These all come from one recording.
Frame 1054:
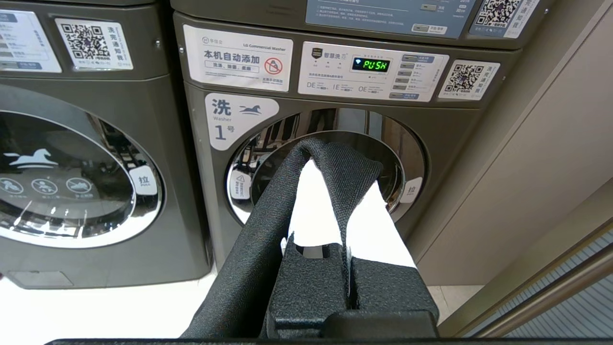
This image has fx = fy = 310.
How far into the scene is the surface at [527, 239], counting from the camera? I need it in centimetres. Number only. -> 110.9
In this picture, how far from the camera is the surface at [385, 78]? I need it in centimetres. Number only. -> 60.7
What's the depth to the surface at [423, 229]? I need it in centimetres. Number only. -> 106.9
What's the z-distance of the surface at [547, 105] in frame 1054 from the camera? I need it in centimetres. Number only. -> 68.7
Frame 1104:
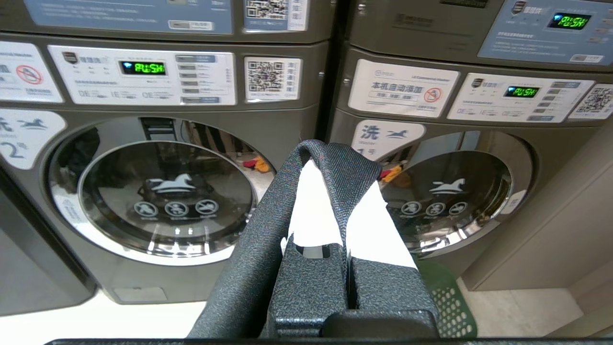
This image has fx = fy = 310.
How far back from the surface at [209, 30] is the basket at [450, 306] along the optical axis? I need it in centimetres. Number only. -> 54.4
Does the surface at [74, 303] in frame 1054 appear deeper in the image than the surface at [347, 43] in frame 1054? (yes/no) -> yes
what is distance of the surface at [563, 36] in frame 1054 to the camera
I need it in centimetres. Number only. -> 59.7
